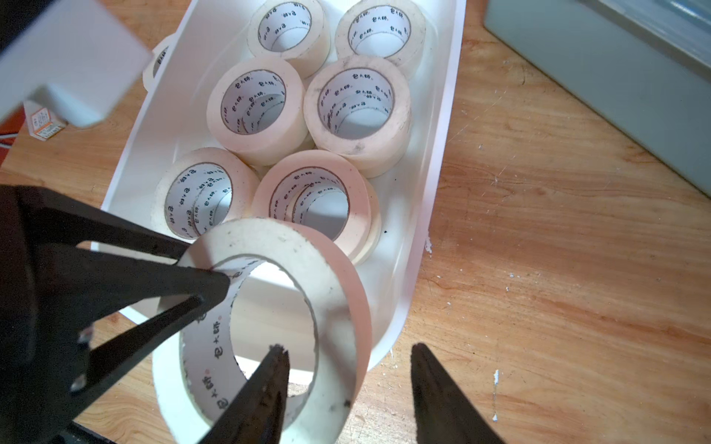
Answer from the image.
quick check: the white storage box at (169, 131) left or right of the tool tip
Left

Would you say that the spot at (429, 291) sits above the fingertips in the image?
Yes

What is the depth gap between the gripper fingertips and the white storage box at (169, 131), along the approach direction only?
Approx. 268 millimeters

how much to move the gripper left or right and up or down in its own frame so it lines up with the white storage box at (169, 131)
Left 234 millimeters, then up 35 millimeters

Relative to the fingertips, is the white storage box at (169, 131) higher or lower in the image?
Higher

